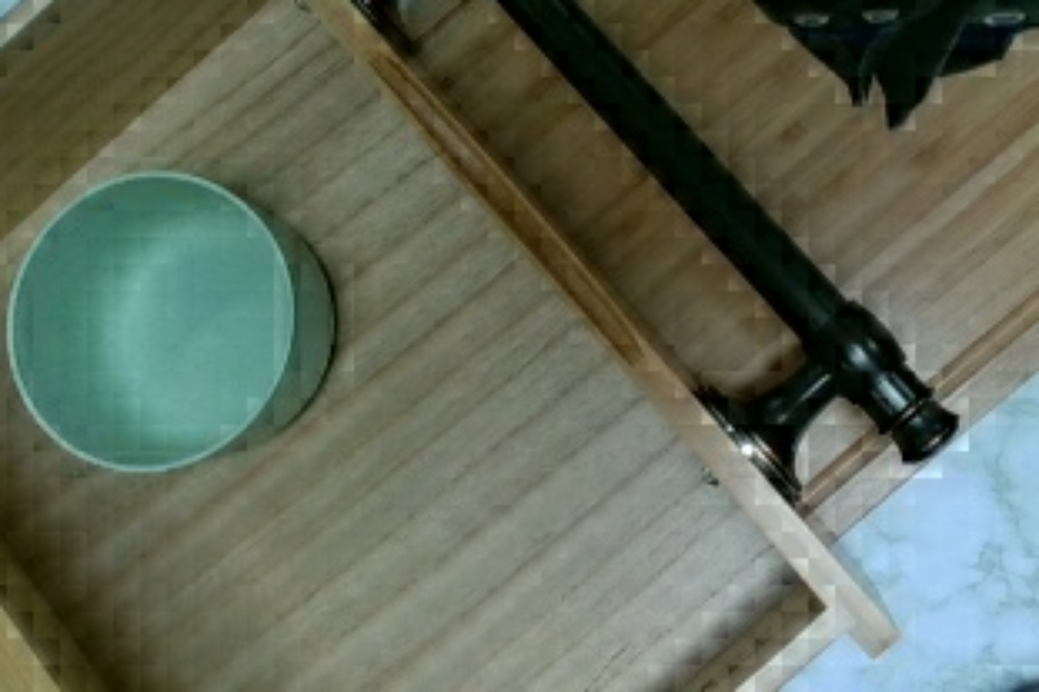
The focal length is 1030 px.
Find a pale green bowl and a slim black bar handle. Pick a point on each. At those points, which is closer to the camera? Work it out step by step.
Pale green bowl: pixel (162, 322), depth ≈ 43.1 cm
Slim black bar handle: pixel (673, 165), depth ≈ 36.6 cm
Compare the depths: 36.6 < 43.1
Answer: slim black bar handle
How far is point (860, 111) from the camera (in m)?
0.435
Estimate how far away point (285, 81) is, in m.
0.441
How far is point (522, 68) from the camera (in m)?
0.444
